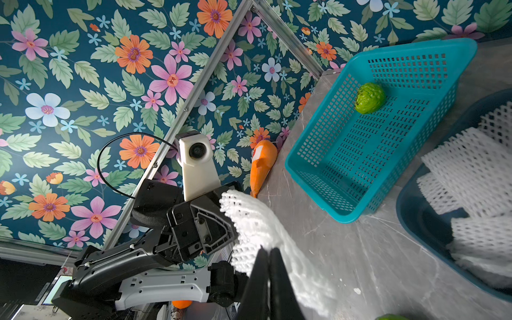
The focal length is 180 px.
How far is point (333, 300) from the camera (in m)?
0.103
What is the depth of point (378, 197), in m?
0.350
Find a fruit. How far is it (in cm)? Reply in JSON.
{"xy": [370, 98], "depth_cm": 44.8}
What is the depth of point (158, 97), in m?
0.604
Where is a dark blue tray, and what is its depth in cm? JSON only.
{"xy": [427, 226], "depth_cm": 30.2}
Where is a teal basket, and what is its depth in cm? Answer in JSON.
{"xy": [352, 151], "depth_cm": 48.8}
